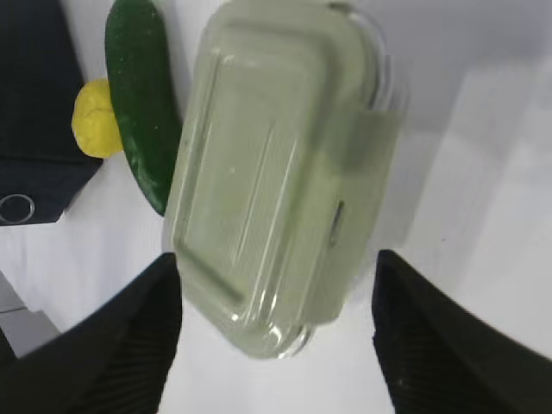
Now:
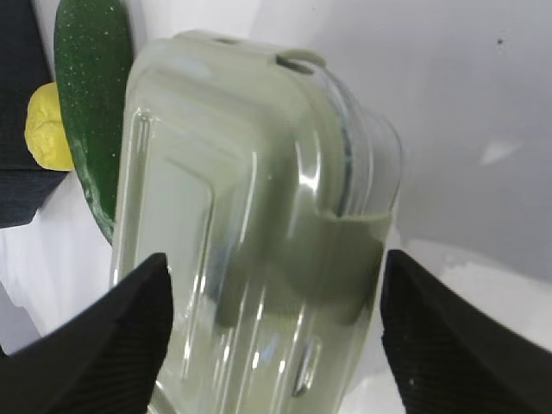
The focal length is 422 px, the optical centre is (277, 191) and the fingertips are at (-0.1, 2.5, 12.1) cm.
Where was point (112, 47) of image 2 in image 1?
[153, 43]
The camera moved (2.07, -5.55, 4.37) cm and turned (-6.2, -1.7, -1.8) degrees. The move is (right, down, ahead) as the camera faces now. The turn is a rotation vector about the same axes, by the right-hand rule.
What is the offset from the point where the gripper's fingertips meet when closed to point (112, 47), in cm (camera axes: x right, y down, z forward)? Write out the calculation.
In image 1: (153, 43)
Lens distortion: small
Without the rotation = (153, 43) rotated by (6.2, 1.7, 1.8) degrees = (167, -13)
Disparity in y = -13 - 47 = -60 px
Pixels from centre = -13 - 191 = -204 px
Depth = (focal length * move down - pixels from centre * move ahead) / disparity = (422 * (-5.55) - (-204) * 4.37) / (-60) = (-2342.1 - (-891.48)) / (-60) = -1450.62 / (-60) = 24.2 cm
Right of the camera ≈ -9.4 cm
Down from the camera ≈ -8.1 cm
Offset = (right, down, depth) - fingertips = (-9.4, -8.1, 24.2) - (-0.1, 2.5, 12.1) = (-9.3, -10.6, 12.1) cm
Is that point where the fingertips would close? no
